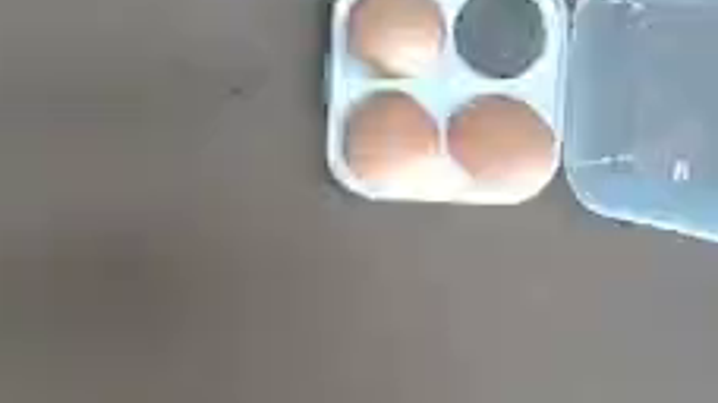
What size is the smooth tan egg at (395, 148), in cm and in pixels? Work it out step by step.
Real span ≈ 4.4 cm
Edge pixels: (395, 92), (395, 193)
Span in the image = 193 - 92 = 101 px
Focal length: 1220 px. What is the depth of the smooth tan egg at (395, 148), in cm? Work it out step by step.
Depth = focal length × real span / span in the image = 1220 × 4.4 / 101 = 53.1 cm
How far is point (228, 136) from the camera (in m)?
0.571
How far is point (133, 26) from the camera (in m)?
0.568
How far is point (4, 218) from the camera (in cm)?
58.0
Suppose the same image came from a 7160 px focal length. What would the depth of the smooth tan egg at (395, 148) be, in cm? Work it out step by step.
Depth = focal length × real span / span in the image = 7160 × 4.4 / 101 = 311.9 cm
